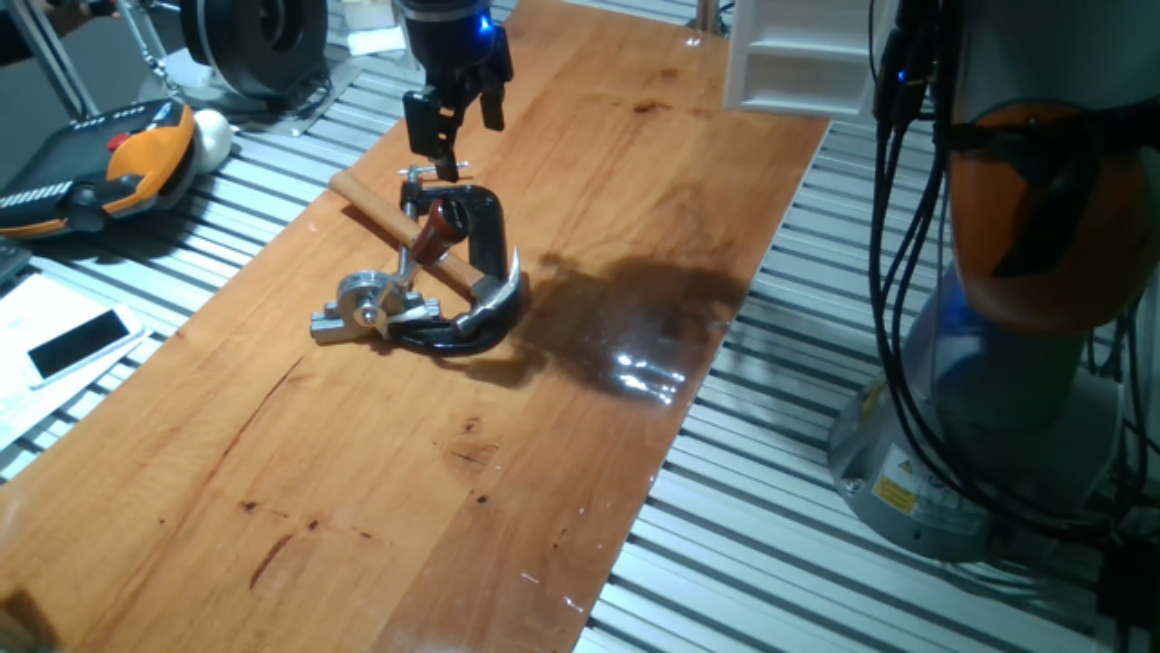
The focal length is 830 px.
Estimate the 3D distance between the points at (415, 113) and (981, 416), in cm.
53.4
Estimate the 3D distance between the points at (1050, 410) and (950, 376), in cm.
7.6
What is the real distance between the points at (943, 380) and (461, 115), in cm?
47.8
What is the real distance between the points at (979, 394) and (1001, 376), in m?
0.021
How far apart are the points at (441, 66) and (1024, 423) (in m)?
0.563
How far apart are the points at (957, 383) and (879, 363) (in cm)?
8.0
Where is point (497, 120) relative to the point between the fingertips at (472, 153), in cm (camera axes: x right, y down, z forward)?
2.5, -3.6, 1.1
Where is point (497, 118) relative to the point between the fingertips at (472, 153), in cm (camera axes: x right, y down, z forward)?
2.5, -3.7, 1.0
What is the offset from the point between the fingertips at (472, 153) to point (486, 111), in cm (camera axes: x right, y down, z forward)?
1.4, -4.5, 1.0
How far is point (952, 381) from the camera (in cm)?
66.3
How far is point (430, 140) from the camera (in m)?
0.752
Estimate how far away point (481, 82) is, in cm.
79.5
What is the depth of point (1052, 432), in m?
0.652
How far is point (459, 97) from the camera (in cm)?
76.4
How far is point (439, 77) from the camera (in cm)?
74.0
